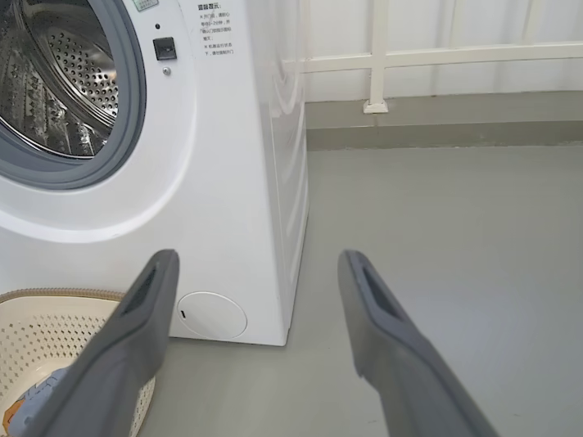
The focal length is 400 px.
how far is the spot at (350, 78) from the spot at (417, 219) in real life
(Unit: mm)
roughly 543 mm
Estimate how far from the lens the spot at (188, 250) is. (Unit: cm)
roughly 51.5 cm
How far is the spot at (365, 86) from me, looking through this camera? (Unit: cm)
roughly 122.9 cm
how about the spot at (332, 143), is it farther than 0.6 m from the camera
yes
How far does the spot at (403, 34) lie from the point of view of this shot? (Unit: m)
roughly 1.128 m
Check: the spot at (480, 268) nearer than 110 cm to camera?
yes
